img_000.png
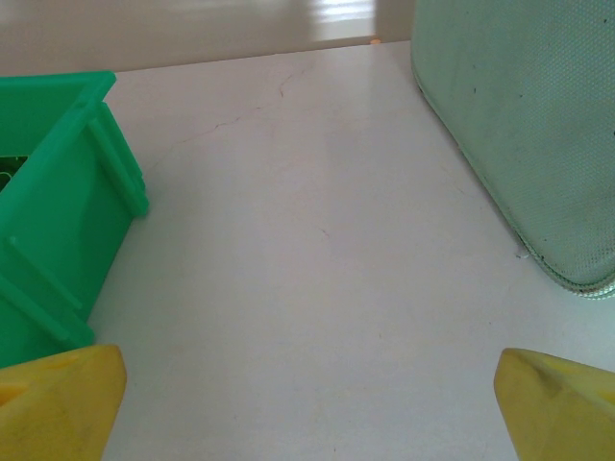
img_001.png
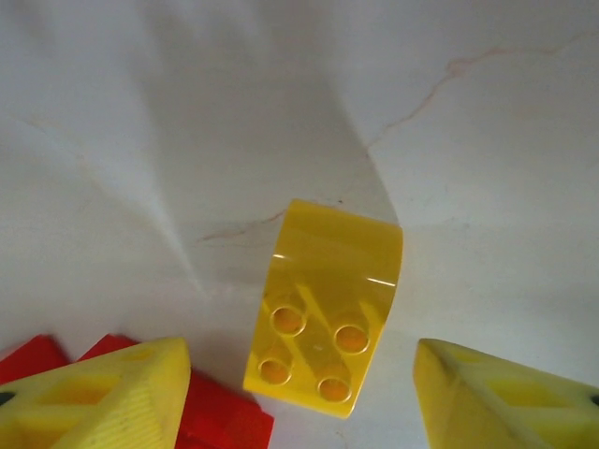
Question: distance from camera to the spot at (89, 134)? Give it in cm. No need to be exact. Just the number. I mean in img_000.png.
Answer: 18

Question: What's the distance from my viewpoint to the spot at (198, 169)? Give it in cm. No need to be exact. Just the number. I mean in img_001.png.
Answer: 11

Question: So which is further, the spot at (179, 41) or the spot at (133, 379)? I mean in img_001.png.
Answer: spot at (179, 41)

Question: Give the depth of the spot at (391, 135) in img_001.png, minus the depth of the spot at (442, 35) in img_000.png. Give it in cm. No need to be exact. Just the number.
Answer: -16

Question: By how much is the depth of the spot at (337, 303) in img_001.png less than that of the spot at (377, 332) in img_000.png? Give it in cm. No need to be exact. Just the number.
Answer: 9

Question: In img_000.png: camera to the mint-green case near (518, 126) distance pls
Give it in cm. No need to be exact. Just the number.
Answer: 19

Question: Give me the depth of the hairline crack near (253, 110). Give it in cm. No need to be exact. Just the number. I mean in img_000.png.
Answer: 31

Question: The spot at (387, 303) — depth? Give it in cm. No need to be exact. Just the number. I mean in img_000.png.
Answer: 19

